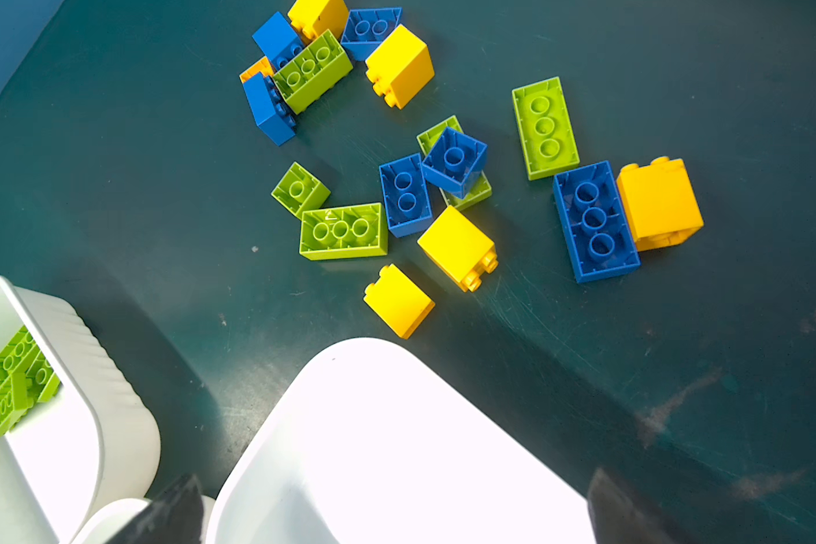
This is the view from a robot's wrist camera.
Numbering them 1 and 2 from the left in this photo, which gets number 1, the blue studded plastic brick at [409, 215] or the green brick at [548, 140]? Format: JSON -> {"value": "the blue studded plastic brick"}
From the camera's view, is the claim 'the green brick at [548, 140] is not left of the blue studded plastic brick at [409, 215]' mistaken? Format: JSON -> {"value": "no"}
